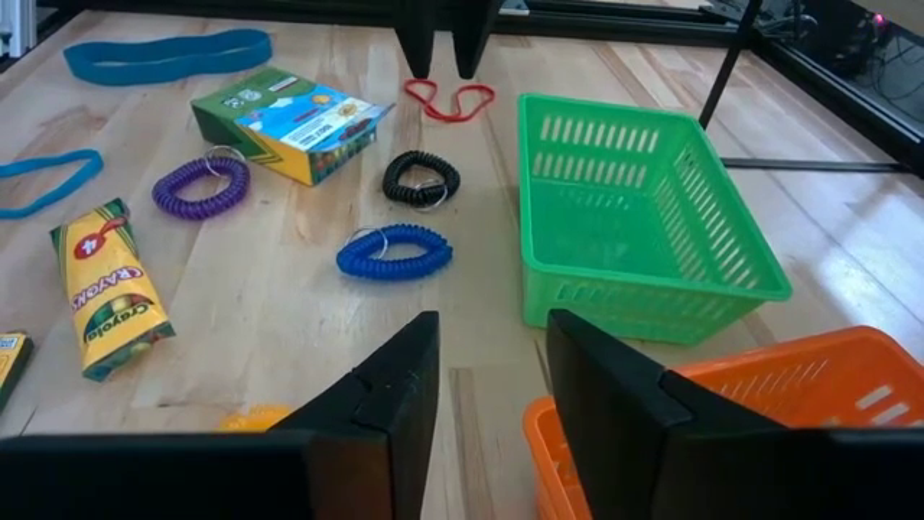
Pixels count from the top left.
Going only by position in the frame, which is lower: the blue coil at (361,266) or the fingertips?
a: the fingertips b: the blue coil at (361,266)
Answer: a
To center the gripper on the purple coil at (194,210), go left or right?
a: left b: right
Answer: a
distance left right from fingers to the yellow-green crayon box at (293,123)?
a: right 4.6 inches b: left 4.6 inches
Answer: b
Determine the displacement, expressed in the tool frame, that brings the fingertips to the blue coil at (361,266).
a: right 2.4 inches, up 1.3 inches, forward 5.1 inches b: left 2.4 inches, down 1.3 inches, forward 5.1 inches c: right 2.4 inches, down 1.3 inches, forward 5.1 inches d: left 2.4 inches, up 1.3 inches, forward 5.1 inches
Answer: b
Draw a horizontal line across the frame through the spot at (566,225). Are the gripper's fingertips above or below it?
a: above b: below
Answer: b
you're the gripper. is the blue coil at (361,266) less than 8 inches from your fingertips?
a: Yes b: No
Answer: a
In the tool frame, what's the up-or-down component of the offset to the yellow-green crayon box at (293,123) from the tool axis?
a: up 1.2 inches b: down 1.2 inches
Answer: a
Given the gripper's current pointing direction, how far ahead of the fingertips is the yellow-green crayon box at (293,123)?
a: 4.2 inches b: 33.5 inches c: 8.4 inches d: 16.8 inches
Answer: c
